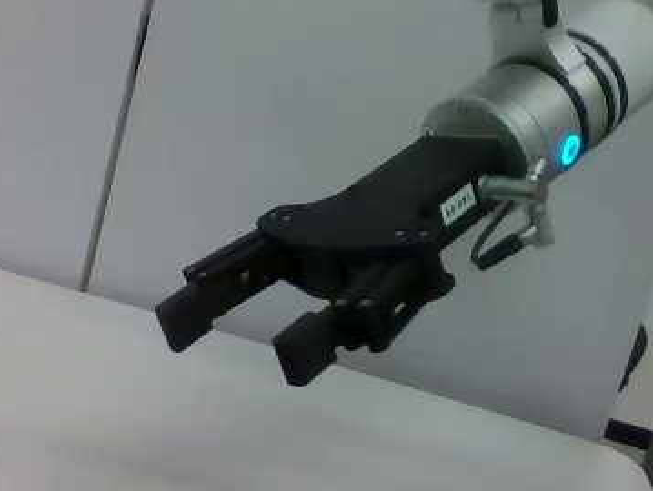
From the lens, the surface at (19, 333) is about 0.698 m away.
As far as I can tell, the surface at (535, 148) is 0.497 m from the camera.
Between the surface at (526, 455) and the surface at (10, 424), the one that lies farther from the camera is the surface at (526, 455).
The distance from the camera to the surface at (90, 191) is 0.794 m.
The camera sees the surface at (286, 17) at a depth of 0.754 m.
The depth of the surface at (255, 70) is 0.765 m.
